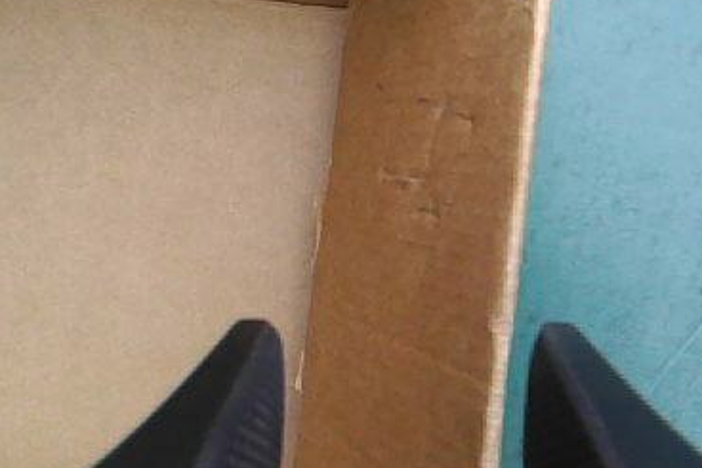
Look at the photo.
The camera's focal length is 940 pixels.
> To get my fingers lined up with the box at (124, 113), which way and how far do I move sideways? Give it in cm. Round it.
Should be 9cm left.
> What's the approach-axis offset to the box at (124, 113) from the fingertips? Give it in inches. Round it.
That'd be 7in.
